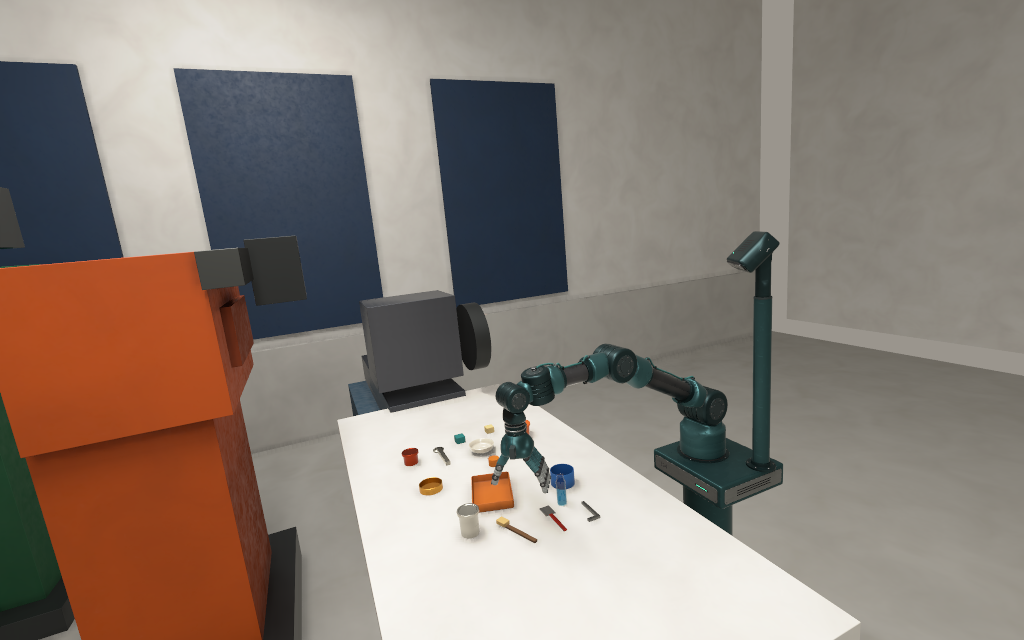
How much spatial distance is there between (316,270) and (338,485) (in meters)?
1.768

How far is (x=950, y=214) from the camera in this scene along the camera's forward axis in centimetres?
501.0

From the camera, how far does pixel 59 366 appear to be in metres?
1.391

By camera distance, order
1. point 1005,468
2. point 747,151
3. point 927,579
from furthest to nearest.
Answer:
1. point 747,151
2. point 1005,468
3. point 927,579

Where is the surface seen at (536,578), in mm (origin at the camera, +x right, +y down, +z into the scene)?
(61, 640, 1169)

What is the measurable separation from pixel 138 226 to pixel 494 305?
2908mm

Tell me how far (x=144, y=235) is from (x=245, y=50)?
5.210ft

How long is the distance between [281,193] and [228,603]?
3.021m

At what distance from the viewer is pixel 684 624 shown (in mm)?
1001

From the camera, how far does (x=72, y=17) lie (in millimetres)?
3179

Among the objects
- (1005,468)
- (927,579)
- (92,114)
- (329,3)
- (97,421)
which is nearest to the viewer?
(97,421)

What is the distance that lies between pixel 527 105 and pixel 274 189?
2405 mm

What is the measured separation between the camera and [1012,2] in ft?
14.291

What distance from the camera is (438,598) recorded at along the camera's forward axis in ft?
3.719

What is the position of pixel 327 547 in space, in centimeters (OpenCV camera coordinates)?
(-103.1, 127.2, 263.9)

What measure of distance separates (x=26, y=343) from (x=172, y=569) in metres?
0.883

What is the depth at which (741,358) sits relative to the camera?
529.7cm

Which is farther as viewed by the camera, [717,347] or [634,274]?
[717,347]

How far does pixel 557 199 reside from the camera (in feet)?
15.730

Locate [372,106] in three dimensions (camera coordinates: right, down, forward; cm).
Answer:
(-118.3, -181.1, 400.5)

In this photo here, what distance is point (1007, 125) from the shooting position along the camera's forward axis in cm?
451.2

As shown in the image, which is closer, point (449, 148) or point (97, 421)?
point (97, 421)

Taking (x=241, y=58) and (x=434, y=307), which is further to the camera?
(x=241, y=58)
